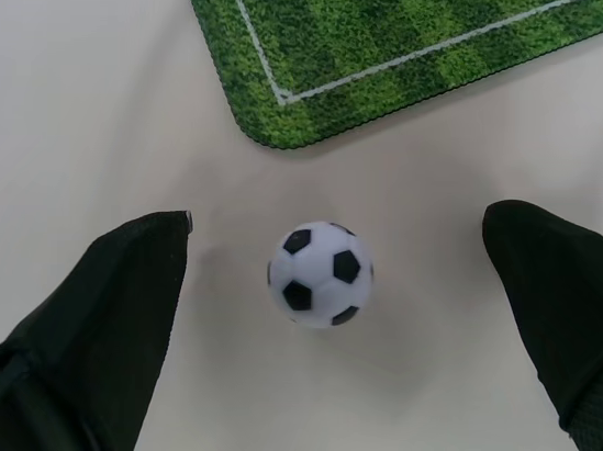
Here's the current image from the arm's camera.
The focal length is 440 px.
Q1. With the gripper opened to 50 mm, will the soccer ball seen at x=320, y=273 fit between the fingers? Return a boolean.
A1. true

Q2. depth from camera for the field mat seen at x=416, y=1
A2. 122 mm

